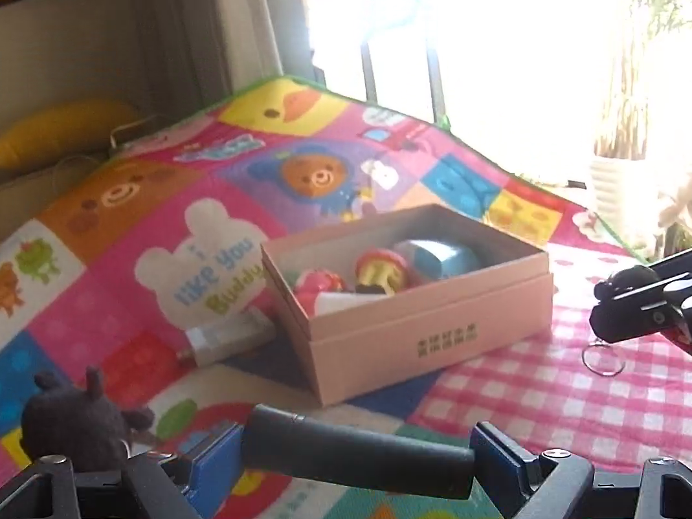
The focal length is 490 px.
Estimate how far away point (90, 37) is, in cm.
102.3
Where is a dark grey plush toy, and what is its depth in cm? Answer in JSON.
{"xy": [79, 424], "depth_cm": 25.0}
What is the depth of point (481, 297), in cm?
33.9
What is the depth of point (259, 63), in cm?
77.5
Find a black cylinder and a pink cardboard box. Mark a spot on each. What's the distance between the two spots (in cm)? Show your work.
Black cylinder: pixel (280, 441), depth ≈ 14.1 cm
Pink cardboard box: pixel (384, 342), depth ≈ 32.5 cm
Difference in the image plane ≈ 4.6 cm
Depth difference = 32.5 − 14.1 = 18.4 cm
Straight-line distance = √(difference in the image plane² + depth difference²) = √(4.6² + 18.4²) = 19.0 cm
